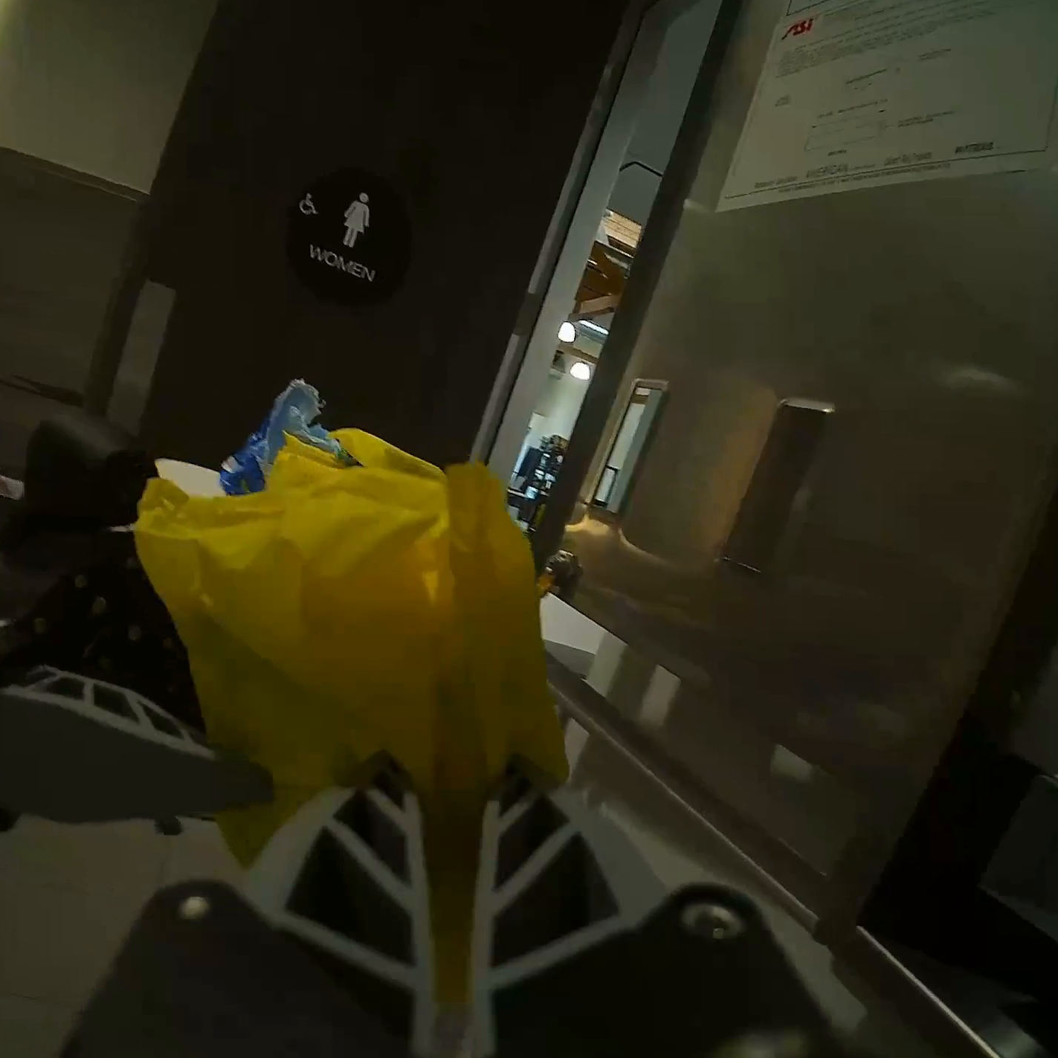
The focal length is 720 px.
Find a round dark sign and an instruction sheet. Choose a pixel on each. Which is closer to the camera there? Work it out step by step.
Round dark sign: at (347, 233), depth: about 162.6 cm
Instruction sheet: at (922, 39), depth: about 30.5 cm
Comparison: 30.5 < 162.6
Closer to the camera: instruction sheet
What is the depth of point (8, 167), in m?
1.586
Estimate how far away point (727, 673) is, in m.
0.344
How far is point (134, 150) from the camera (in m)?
1.624
